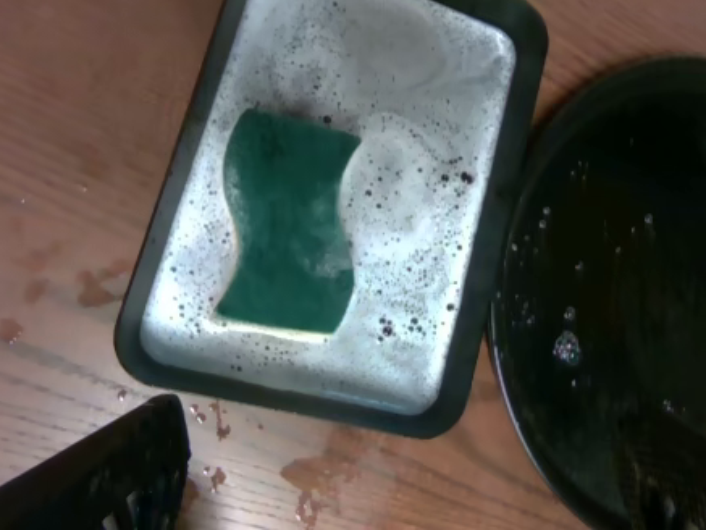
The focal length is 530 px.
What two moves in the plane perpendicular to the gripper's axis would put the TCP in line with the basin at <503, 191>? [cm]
6.6 cm right, 5.0 cm down
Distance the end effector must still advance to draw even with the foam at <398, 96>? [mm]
approximately 262 mm
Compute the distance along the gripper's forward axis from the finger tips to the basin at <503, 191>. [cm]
approximately 25.0 cm
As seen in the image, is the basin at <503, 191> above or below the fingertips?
above
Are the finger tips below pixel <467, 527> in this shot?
no
